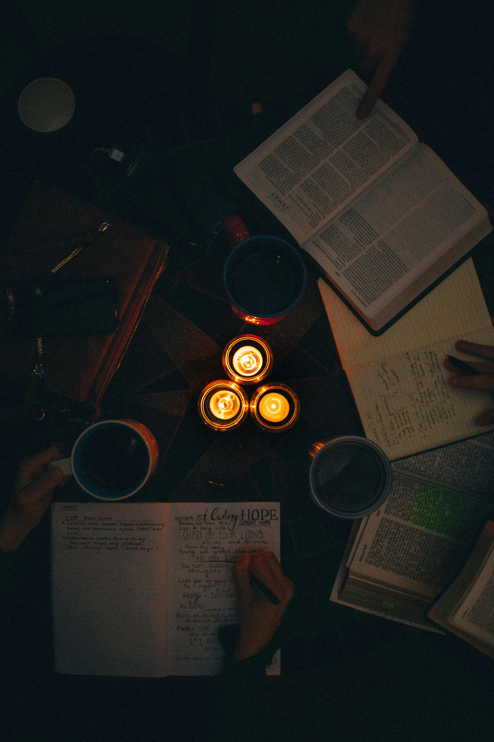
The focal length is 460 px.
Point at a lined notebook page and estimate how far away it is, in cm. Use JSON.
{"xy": [110, 588], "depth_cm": 55.4}
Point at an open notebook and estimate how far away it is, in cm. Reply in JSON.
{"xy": [151, 582], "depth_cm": 55.1}
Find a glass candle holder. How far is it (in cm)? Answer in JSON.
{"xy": [247, 359], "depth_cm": 54.4}
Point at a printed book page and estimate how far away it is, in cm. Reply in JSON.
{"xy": [325, 157], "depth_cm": 54.3}
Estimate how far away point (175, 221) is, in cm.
55.5
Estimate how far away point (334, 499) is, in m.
0.494
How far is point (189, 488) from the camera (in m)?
0.573
